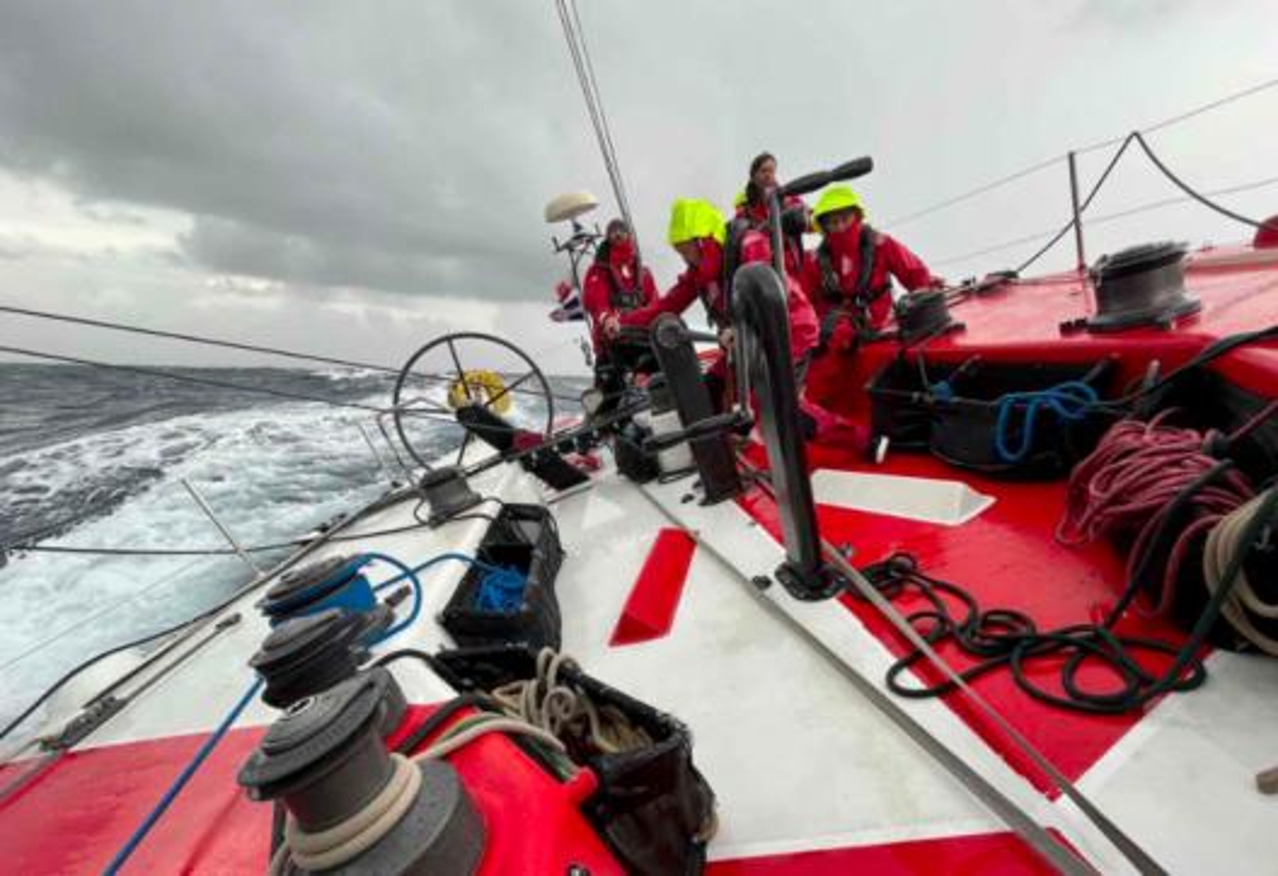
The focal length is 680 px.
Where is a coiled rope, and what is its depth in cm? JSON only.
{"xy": [1153, 490], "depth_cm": 147.7}
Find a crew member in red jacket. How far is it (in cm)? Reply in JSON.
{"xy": [710, 289], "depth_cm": 381.5}
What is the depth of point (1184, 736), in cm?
125.1
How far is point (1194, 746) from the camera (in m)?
1.23
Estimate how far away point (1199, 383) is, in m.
1.76
